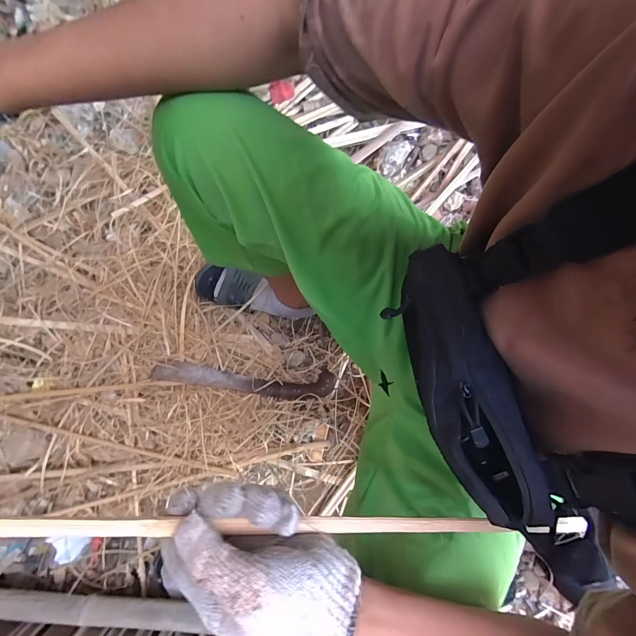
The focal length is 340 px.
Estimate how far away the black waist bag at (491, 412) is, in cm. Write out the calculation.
Opposite edges: (406, 268), (577, 605)
True span ≈ 30.6 cm
Apparent span = √((577 − 406)² + (605 − 268)²) = 378 px
Distance from the camera = focal length × true span / apparent span = 340 × 30.6 / 378 = 27.5 cm
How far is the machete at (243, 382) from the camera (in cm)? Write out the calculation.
Opposite edges: (150, 375), (335, 387)
True span ≈ 41.3 cm
Apparent span = √((335 − 150)² + (387 − 375)²) = 185 px
Distance from the camera = focal length × true span / apparent span = 340 × 41.3 / 185 = 75.9 cm
